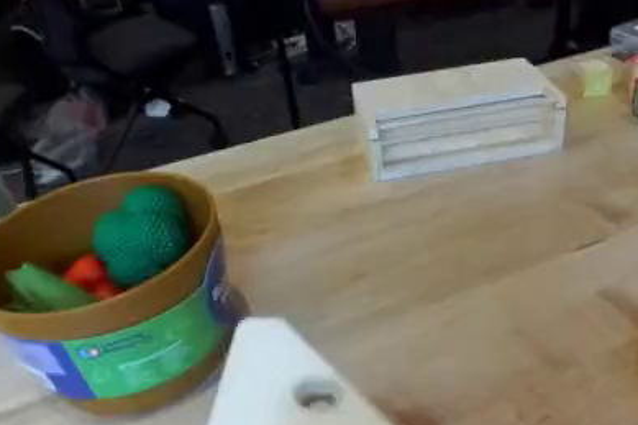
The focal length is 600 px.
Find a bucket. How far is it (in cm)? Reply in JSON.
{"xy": [118, 353], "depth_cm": 32.0}
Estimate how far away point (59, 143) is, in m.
2.513
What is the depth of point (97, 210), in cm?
40.2
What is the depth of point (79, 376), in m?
0.325
